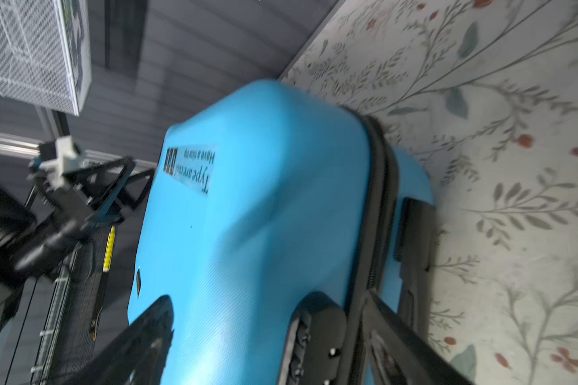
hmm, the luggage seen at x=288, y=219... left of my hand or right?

Right.

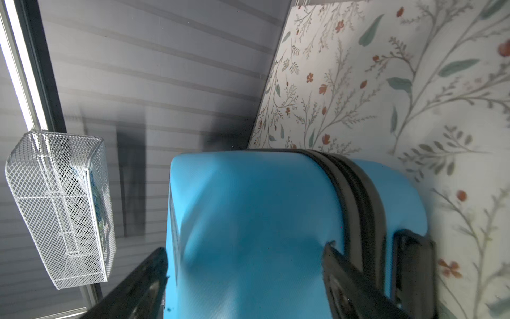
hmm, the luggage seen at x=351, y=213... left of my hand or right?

Right.

